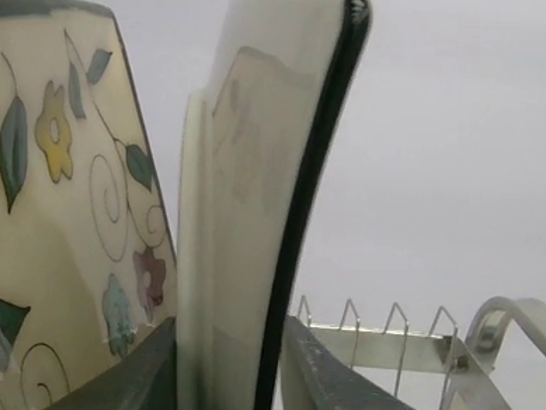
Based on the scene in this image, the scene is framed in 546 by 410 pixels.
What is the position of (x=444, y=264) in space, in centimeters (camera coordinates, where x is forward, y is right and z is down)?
(58.6, 17.9, 6.3)

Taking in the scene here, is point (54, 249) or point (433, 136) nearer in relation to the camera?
point (54, 249)

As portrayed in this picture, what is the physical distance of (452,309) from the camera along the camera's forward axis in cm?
60.3

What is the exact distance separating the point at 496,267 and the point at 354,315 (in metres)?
0.157

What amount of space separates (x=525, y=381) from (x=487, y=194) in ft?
0.794

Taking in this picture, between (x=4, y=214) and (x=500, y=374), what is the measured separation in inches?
24.77

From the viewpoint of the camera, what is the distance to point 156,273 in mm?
282

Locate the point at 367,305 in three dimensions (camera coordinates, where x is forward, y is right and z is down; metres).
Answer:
(0.593, 0.101, 0.108)

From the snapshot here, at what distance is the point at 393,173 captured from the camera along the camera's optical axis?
1.812 ft

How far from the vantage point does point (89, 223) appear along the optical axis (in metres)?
0.202

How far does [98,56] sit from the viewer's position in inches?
9.28

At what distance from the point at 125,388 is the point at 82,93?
152 millimetres

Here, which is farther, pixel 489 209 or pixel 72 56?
pixel 489 209

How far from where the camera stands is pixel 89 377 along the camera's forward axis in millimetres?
172

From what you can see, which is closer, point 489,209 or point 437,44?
point 437,44

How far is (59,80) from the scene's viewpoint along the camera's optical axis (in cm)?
18.6

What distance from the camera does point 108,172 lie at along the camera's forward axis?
0.776 ft
